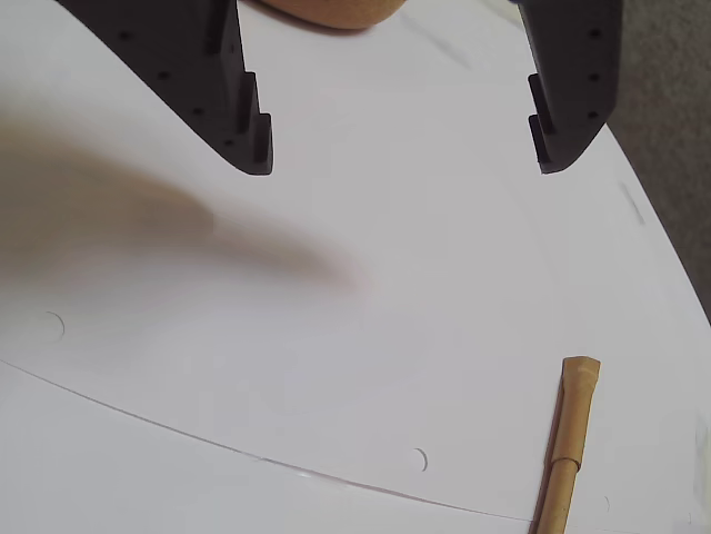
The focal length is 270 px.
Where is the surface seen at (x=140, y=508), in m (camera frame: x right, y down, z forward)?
(-0.070, 0.082, 0.091)

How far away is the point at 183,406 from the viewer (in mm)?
106

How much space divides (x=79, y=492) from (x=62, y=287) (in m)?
0.07

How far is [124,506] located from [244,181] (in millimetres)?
141

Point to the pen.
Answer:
(569,445)

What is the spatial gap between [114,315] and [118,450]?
0.05 m

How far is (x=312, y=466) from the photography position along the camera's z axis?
0.372ft

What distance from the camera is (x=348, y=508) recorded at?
0.11 m

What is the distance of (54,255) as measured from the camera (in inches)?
4.29

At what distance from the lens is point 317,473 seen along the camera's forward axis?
113 mm

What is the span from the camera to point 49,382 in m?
0.10

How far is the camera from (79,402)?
96mm

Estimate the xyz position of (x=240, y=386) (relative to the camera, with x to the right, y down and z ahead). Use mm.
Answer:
(-45, 50, 115)

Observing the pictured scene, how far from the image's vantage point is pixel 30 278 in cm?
10.4

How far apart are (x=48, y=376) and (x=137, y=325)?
1.20 inches
